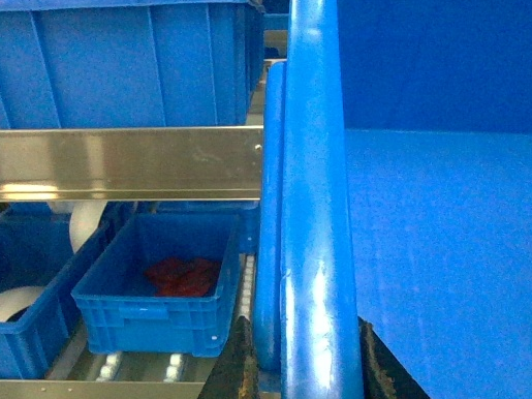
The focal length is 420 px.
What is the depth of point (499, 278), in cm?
26.1
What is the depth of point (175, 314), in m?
0.87
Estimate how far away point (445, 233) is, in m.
0.27
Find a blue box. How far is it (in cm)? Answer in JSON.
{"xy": [133, 59], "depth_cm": 49.1}
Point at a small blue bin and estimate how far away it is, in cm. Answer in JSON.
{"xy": [126, 319], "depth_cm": 89.1}
